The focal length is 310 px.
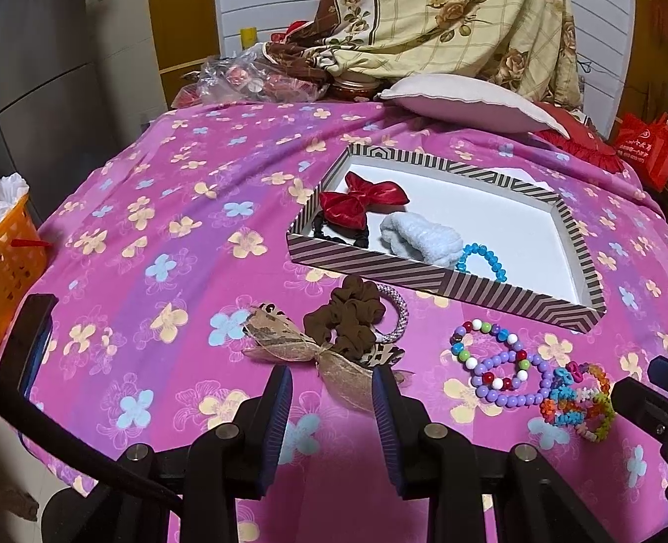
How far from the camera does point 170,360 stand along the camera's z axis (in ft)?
0.739

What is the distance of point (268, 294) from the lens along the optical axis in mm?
276

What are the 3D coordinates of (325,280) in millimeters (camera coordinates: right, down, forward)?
(-8, 9, 286)

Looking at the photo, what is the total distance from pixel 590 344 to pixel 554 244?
0.502ft

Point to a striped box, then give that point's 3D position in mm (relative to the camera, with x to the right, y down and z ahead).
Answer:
(443, 284), at (97, 11, 258)

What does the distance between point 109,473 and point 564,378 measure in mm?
295

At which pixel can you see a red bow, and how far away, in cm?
(363, 202), 33.8 cm

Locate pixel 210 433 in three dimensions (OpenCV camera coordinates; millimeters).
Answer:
(-34, 44, 70)

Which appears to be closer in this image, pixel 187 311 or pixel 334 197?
pixel 187 311

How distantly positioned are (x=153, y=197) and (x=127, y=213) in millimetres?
49

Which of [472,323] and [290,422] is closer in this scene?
[290,422]

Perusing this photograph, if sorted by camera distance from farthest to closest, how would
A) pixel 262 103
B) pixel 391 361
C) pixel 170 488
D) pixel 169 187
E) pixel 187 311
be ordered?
pixel 262 103 > pixel 169 187 > pixel 187 311 > pixel 391 361 > pixel 170 488

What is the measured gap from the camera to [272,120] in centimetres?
60.2

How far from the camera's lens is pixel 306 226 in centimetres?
31.4

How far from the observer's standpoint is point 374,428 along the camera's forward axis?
0.625 ft

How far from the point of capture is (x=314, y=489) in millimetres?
161

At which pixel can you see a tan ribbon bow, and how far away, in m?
[334, 364], 0.193 m

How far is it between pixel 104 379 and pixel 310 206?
0.891 feet

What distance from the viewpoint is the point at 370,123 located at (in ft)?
1.893

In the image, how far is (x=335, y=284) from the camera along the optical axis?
283 mm

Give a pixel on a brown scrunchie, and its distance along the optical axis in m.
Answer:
(350, 319), 0.228 m

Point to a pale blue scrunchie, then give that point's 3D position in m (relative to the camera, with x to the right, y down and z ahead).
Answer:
(424, 239), at (0.078, -0.028, 0.254)

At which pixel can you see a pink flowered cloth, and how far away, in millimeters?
[175,239], 332 millimeters
